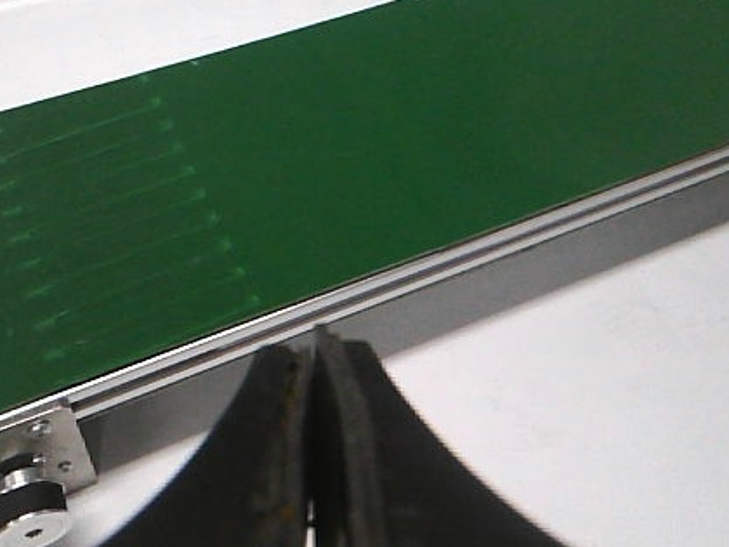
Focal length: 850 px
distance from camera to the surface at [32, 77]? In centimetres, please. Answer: 48.0
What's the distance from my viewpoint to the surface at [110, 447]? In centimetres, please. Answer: 35.7
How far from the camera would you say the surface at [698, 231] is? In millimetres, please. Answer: 439
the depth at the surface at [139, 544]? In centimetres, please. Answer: 7.1
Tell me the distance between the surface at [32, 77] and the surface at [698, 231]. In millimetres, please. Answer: 374
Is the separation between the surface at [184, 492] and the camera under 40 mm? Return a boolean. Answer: false
